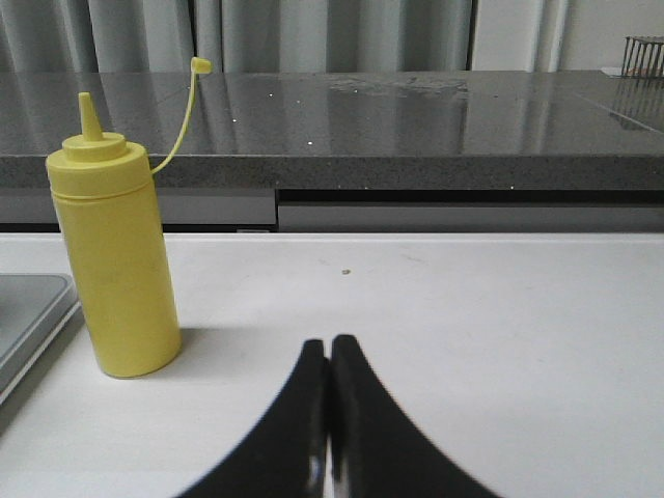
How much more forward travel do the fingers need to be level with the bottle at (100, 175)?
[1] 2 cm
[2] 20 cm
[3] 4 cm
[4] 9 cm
[2] 20 cm
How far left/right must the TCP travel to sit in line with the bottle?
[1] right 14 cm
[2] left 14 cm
[2] left 14 cm
